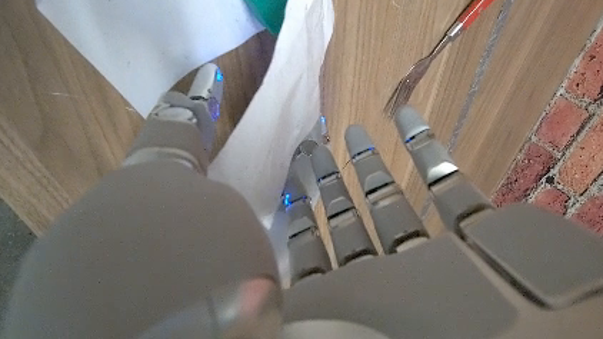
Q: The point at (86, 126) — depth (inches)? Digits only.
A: 8.3
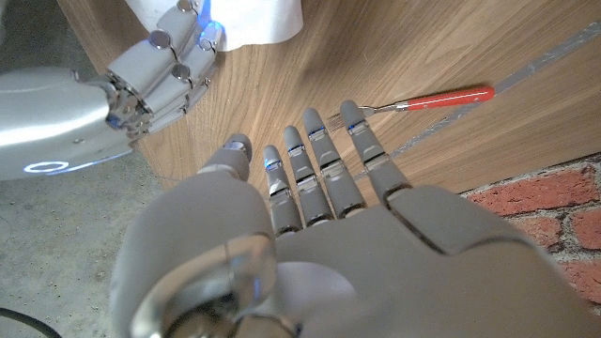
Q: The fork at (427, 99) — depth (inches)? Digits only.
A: 10.2
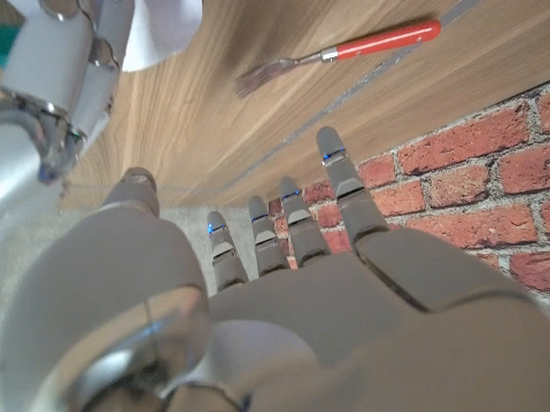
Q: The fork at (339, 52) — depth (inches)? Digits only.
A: 10.5
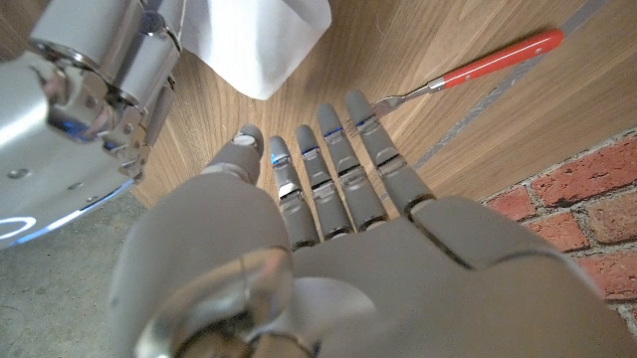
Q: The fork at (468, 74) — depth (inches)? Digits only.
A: 8.4
